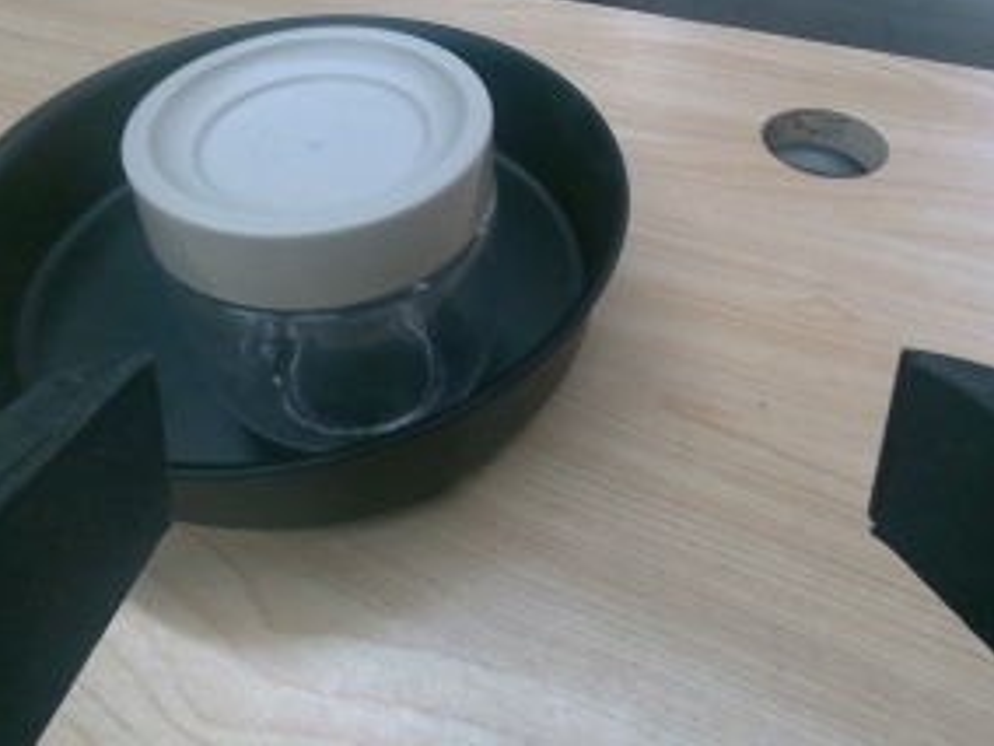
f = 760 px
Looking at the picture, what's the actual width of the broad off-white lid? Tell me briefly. Somewhere near 7.1cm.
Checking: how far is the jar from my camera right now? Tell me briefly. 13.8cm.
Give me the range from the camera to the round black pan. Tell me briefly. Roughly 25.4cm from the viewpoint.
